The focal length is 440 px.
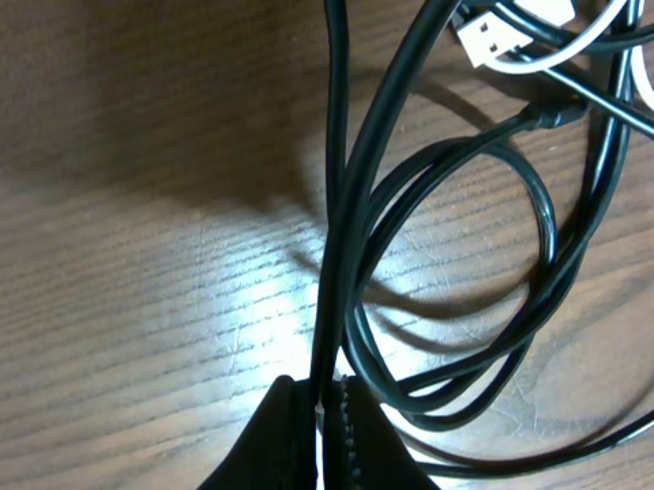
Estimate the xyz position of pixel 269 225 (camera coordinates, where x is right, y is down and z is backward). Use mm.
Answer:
(-18, -6, -137)

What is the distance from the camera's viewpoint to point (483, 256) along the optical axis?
0.152 metres

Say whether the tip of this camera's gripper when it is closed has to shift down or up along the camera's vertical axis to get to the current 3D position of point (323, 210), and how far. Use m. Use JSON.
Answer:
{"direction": "up", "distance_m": 0.045}

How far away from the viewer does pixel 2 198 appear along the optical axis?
0.123 m

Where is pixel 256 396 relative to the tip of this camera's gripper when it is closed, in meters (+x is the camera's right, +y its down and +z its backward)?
(-0.023, 0.020, -0.060)

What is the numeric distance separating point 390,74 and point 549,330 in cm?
11.2

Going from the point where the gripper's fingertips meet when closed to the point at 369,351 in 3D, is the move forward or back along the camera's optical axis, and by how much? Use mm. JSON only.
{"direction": "forward", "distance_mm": 51}

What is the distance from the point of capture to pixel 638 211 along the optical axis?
15.6 centimetres

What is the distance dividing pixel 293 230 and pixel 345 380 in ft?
0.198

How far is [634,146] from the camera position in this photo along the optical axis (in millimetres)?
148

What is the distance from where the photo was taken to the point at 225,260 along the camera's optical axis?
0.138m

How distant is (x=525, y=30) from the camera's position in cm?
12.3

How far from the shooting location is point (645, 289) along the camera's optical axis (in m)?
0.167

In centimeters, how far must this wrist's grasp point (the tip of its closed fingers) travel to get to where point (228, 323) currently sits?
5.9

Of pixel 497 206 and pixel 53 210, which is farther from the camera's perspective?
pixel 497 206

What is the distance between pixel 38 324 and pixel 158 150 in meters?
0.068

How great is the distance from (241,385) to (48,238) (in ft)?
0.253

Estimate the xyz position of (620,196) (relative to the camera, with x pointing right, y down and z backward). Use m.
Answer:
(0.101, -0.017, -0.153)

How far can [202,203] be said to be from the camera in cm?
13.2

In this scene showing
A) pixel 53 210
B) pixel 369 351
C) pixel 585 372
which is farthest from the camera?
pixel 585 372

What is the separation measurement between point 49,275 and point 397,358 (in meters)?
0.117

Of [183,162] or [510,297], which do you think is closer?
[183,162]

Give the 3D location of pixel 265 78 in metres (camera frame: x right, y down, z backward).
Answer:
(-0.017, -0.047, -0.124)

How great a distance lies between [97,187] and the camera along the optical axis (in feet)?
0.412

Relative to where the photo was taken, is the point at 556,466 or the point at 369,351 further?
the point at 556,466

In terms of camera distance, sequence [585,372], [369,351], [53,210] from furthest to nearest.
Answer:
[585,372] → [369,351] → [53,210]

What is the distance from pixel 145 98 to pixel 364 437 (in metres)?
0.104
